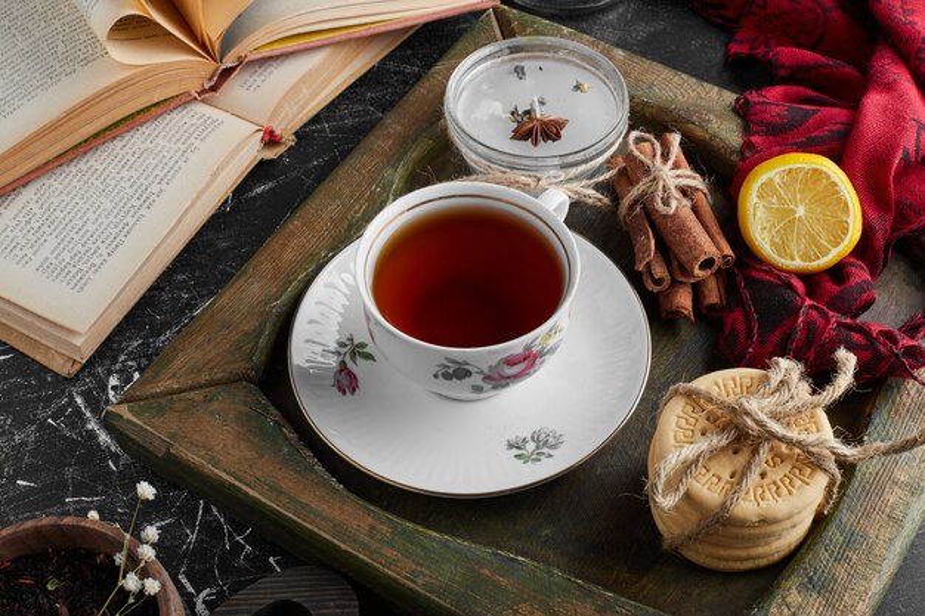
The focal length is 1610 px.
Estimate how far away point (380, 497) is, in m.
0.643
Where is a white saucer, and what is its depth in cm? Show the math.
Pixel: (482, 426)
Endpoints: (296, 396), (644, 384)
Span in pixels = √((644 − 296)² + (396 − 384)²) = 348 px
Real span ≈ 14.1 cm
Distance from the camera = focal length × real span / span in pixels = 1610 × 14.1 / 348 = 65.2 cm
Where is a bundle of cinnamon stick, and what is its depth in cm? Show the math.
Pixel: (671, 226)
Endpoints: (637, 132), (707, 315)
Span in pixels = √((707 − 637)² + (315 − 132)²) = 196 px
Real span ≈ 8.6 cm
Distance from the camera = focal length × real span / span in pixels = 1610 × 8.6 / 196 = 70.6 cm
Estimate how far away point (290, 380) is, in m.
0.663
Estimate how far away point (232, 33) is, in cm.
83.2
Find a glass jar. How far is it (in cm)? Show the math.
Pixel: (541, 90)
Endpoints: (444, 104), (628, 110)
Span in pixels = √((628 − 444)² + (110 − 104)²) = 184 px
Real span ≈ 8.7 cm
Distance from the camera = focal length × real span / span in pixels = 1610 × 8.7 / 184 = 76.1 cm
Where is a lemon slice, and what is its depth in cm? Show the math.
Pixel: (800, 213)
Endpoints: (745, 179), (853, 245)
Span in pixels = √((853 − 745)² + (245 − 179)²) = 127 px
Real span ≈ 5.5 cm
Distance from the camera = focal length × real span / span in pixels = 1610 × 5.5 / 127 = 69.7 cm
